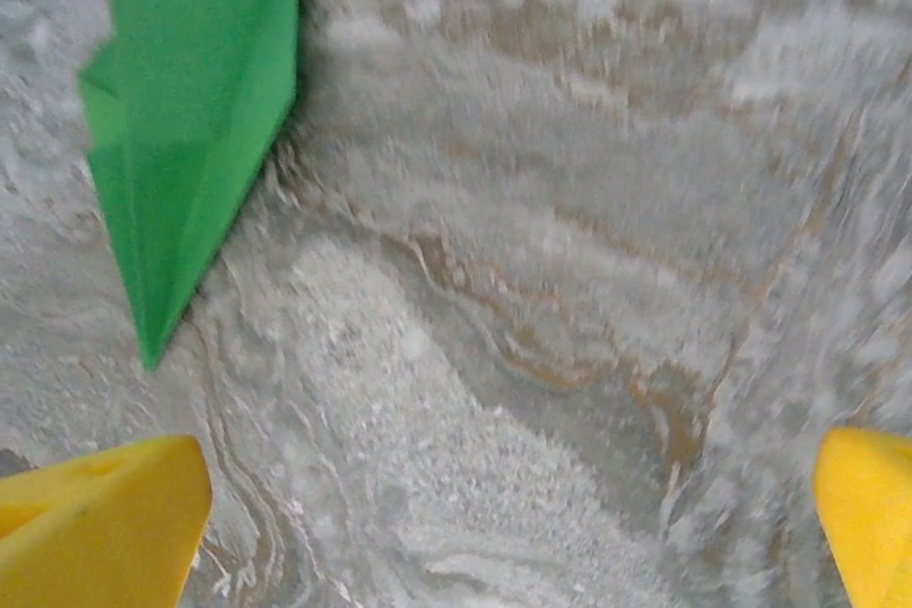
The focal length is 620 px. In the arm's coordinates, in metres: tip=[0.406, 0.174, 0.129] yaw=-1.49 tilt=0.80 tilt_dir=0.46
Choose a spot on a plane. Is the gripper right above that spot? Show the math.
Plane: at (191, 136)
Spot straight below the gripper: (636, 436)
Error right in the picture: about -0.177 m
Error up in the picture: about 0.124 m
Picture right, in the arm's axes = (cos(yaw), sin(yaw)) = (cos(-1.49), sin(-1.49)) = (0.081, -0.997)
Picture up, in the arm's axes = (-sin(yaw), cos(yaw)) = (0.997, 0.081)
Move = error right * picture right + error up * picture up = -0.177 * (0.081, -0.997) + 0.124 * (0.997, 0.081) = (0.109, 0.187) m
Target = tip + move = (0.406, 0.174) + (0.109, 0.187) = (0.515, 0.361) m
Distance to move = sqrt(0.109^2 + 0.187^2) = 0.216 m
Lined up (within 0.02 m)? 0.216 >= 0.02, so no
